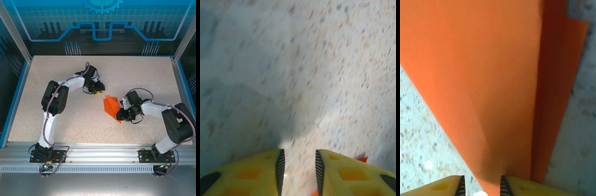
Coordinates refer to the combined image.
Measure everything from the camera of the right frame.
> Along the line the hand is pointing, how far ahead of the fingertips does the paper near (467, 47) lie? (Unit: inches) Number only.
0.6
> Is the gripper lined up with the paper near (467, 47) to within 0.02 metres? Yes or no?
no
